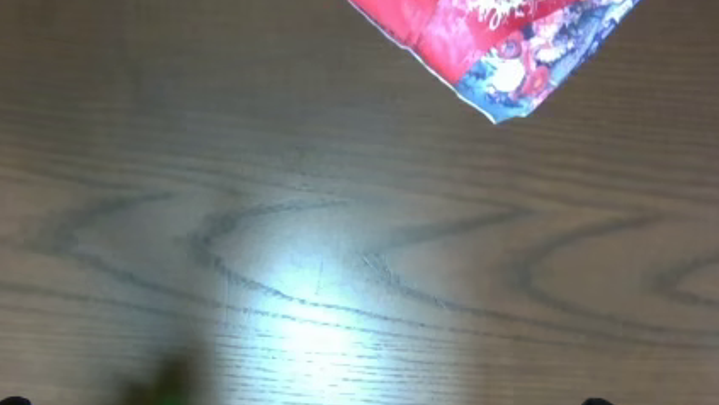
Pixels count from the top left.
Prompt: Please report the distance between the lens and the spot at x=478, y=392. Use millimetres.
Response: 393mm

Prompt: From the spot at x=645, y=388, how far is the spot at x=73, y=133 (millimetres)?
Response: 419mm

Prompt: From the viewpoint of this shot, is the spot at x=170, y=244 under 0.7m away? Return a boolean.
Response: true

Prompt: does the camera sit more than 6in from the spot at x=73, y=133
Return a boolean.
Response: true

